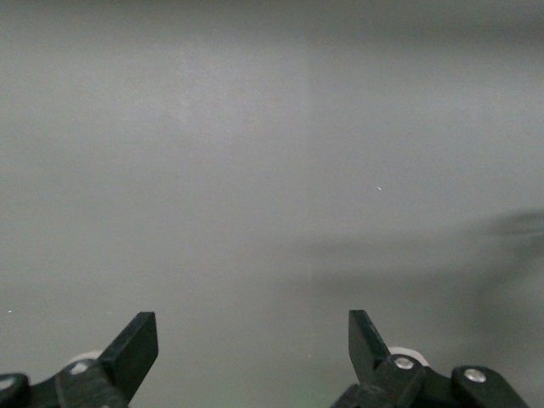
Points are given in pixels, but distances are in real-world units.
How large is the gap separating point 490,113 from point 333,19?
0.313m

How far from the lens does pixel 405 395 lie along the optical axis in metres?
0.090

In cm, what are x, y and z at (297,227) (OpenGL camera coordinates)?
(4.0, -3.5, -59.1)

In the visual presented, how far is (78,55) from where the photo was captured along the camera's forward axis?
55.3 cm

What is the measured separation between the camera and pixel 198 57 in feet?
1.815

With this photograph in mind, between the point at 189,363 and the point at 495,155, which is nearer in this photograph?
the point at 495,155

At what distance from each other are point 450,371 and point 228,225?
509mm

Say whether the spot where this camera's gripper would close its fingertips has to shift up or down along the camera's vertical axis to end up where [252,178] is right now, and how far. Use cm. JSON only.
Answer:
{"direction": "up", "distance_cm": 11.4}

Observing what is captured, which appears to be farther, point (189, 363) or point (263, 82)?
point (189, 363)

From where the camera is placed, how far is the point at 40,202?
0.587 m

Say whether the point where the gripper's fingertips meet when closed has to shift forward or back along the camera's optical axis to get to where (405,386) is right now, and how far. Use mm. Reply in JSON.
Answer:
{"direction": "back", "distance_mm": 70}

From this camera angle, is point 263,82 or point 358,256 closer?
point 263,82

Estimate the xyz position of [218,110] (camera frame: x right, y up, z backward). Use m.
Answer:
(-0.097, 0.166, -0.565)

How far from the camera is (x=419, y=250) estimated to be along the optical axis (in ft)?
1.956

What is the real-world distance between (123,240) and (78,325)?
0.191 m

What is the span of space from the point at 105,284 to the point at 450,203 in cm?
64.6

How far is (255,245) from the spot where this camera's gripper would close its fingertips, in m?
0.432

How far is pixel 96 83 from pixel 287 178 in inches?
14.41

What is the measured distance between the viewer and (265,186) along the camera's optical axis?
1.910 ft

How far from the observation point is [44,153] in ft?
1.886

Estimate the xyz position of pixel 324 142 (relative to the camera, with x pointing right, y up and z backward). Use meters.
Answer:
(0.086, 0.113, -0.571)

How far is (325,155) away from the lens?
1.884ft

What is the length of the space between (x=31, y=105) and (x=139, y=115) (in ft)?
0.614

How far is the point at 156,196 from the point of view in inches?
23.04

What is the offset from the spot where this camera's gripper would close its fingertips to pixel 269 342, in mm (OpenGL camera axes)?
(1, -192, -457)
